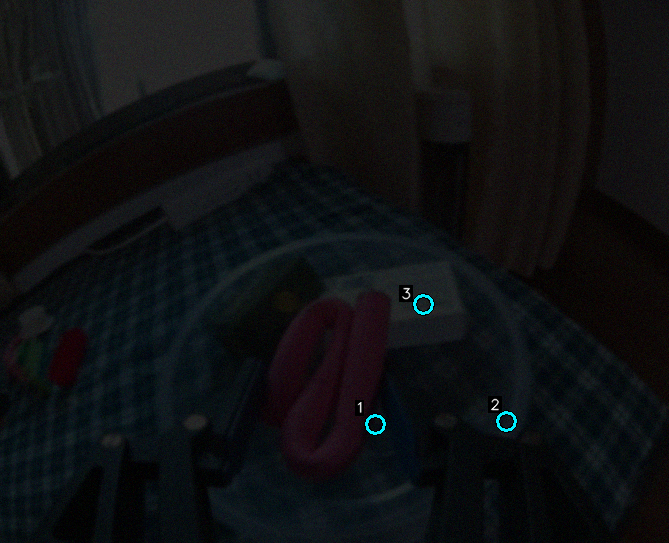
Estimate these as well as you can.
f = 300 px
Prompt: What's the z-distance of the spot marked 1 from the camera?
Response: 6.0 inches

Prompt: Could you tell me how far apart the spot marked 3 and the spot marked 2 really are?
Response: 3.3 inches

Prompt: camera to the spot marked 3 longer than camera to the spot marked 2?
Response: yes

